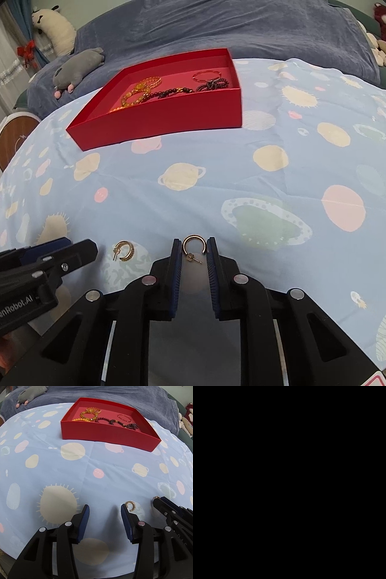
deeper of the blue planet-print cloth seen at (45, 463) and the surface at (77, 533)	The blue planet-print cloth seen at (45, 463).
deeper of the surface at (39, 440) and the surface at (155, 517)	The surface at (39, 440).
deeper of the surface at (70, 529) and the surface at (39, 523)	The surface at (39, 523).
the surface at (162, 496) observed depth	0.16 meters.
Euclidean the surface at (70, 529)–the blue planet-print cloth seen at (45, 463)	0.13 meters.
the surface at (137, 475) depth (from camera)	0.17 meters.
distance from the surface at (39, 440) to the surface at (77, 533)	0.22 meters.
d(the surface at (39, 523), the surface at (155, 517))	0.20 meters.
